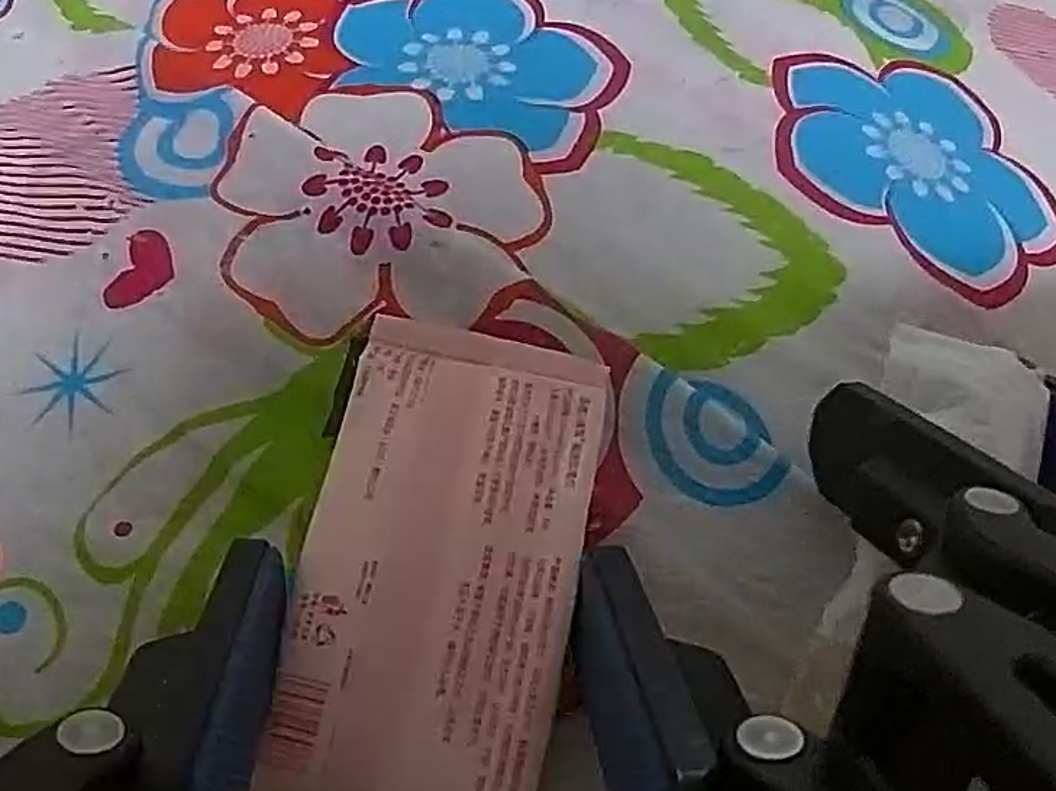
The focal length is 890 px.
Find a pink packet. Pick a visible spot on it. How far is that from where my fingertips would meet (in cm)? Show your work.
Where the fingertips would meet: pixel (418, 569), depth ~ 13.1 cm
Pink packet: pixel (430, 601), depth ~ 11.7 cm
Forward = object depth - fingertip depth = 11.7 - 13.1 = -1.4 cm
Right of the fingertips ~ 0.2 cm
Down from the fingertips ~ 0.1 cm
Straight-line distance = sqrt(forward**2 + right**2 + down**2) = sqrt((-1.4)**2 + 0.2**2 + 0.1**2) = 1.4 cm
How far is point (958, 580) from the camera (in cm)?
7.7
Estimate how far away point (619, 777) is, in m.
0.086
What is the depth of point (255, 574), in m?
0.111
